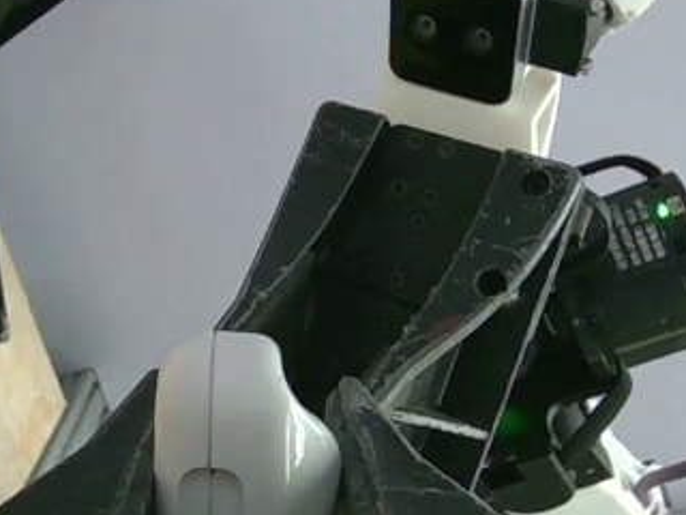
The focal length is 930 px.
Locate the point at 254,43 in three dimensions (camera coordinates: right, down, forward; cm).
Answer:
(-7.5, -17.5, 76.4)

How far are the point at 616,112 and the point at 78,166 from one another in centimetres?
45.7

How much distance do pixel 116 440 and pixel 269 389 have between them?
0.02m

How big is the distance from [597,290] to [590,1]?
0.10 meters

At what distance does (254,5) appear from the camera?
75.2 centimetres

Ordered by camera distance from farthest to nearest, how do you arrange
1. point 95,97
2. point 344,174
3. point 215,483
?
1. point 95,97
2. point 344,174
3. point 215,483

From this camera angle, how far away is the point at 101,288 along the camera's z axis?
84.0 centimetres

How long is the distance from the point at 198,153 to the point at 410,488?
0.72m

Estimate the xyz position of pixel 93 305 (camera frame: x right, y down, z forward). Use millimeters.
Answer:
(-235, 45, 847)

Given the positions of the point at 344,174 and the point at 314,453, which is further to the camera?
the point at 344,174

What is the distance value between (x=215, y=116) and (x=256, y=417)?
0.71 m

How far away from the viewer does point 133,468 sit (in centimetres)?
9.9

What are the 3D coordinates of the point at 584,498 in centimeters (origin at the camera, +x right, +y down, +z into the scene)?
(11.5, 11.6, 45.6)

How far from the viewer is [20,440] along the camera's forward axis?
70.3 cm

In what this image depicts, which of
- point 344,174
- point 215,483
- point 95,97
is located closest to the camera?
point 215,483

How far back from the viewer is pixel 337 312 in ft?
0.90

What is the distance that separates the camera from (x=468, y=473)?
10.12 inches

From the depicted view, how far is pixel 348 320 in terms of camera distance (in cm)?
27.2

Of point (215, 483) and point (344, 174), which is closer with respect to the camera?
point (215, 483)

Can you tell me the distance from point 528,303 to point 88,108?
1.967 feet

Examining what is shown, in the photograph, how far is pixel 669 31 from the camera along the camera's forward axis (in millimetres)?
767

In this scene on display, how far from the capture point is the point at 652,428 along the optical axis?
0.90 m
